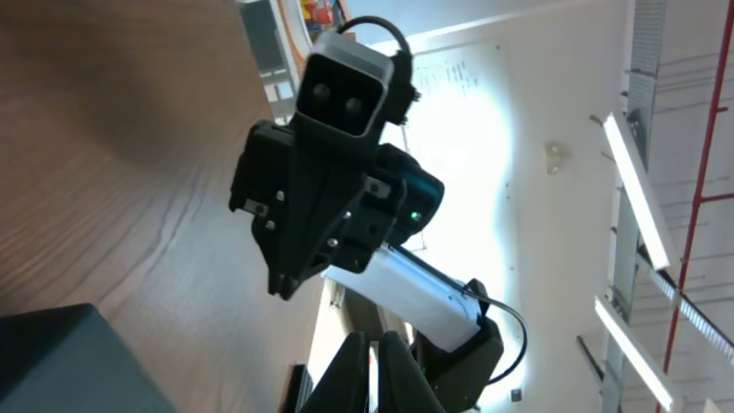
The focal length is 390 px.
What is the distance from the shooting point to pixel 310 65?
192 mm

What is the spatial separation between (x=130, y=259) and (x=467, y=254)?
3.561 metres

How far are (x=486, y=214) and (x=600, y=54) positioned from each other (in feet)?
5.133

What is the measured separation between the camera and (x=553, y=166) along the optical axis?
3.365 metres

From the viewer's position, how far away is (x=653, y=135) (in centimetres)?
287.0

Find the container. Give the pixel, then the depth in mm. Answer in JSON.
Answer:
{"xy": [56, 367], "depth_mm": 205}

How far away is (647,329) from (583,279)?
2.202 ft

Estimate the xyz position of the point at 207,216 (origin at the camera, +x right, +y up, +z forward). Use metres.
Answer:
(-0.219, -0.013, 0.541)

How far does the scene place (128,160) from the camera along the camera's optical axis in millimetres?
407

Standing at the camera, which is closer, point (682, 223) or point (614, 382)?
point (682, 223)

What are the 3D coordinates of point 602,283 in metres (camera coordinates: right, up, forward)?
(2.307, -0.758, 3.777)

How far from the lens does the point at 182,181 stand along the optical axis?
0.494 meters

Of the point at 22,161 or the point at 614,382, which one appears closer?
the point at 22,161

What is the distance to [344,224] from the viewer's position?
23.9 centimetres

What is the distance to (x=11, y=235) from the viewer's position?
0.915 ft

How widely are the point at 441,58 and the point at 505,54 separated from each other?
0.501 metres

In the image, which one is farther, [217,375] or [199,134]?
[199,134]

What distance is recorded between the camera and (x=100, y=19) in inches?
15.88
